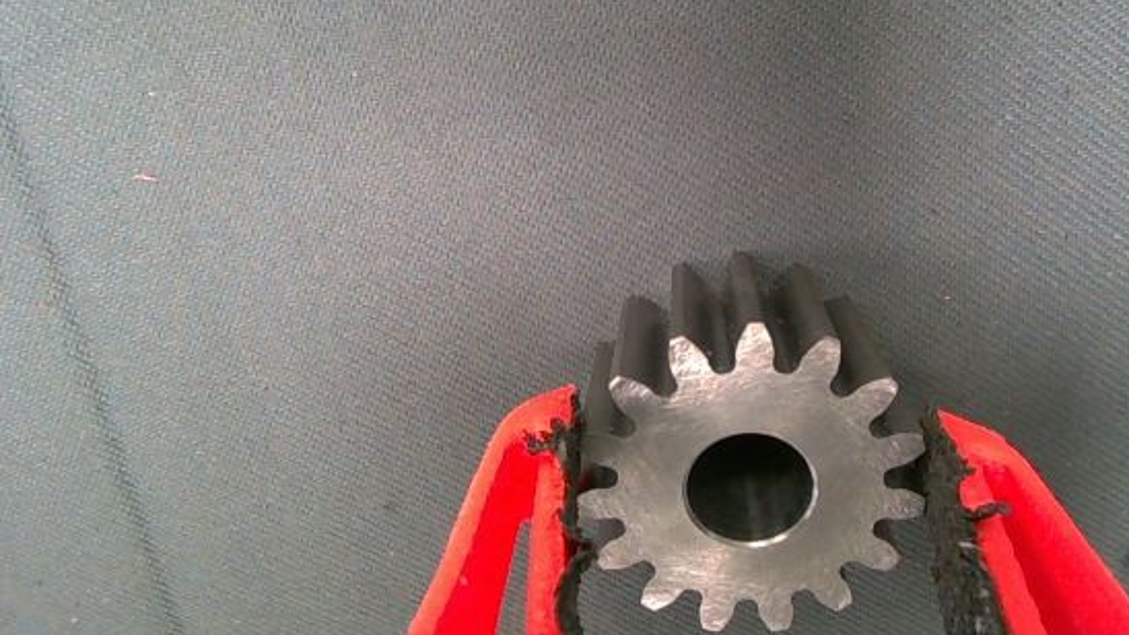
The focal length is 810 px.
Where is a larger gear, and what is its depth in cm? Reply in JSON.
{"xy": [744, 452], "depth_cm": 10.1}
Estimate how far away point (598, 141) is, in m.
0.109
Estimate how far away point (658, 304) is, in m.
0.116
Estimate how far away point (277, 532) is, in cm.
12.7
